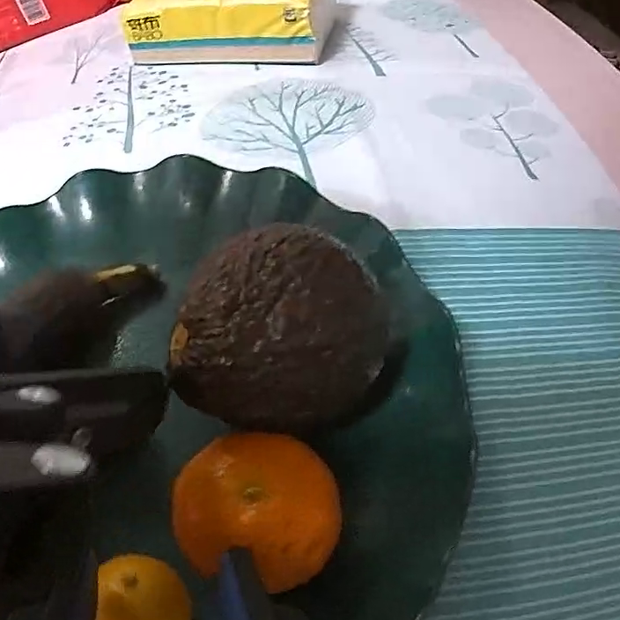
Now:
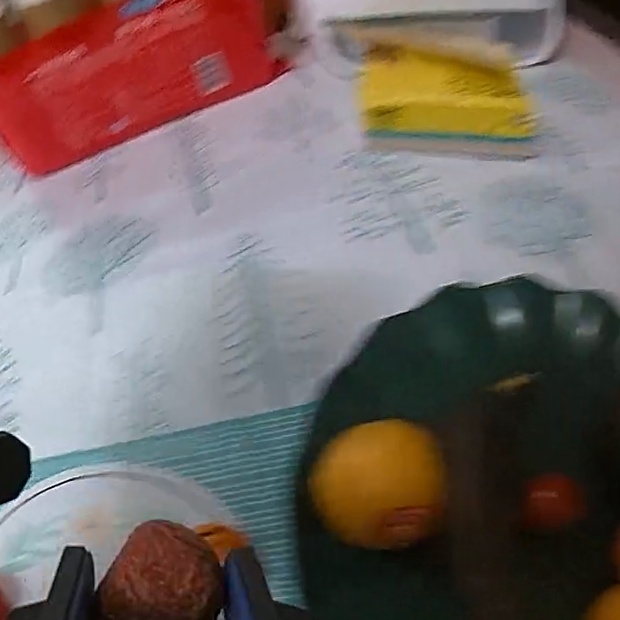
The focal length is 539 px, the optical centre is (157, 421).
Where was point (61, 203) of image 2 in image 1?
out of view
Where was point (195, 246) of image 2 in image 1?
out of view
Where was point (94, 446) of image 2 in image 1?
out of view
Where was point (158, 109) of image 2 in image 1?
out of view
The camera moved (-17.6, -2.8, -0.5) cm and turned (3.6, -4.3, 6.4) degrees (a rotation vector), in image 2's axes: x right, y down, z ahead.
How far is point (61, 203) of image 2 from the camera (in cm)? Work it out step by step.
Match in image 1: out of view, so can't triangulate
Depth by eye ≈ 45.4 cm
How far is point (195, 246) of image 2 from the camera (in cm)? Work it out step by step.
Match in image 1: out of view, so can't triangulate
Depth by eye ≈ 36.2 cm
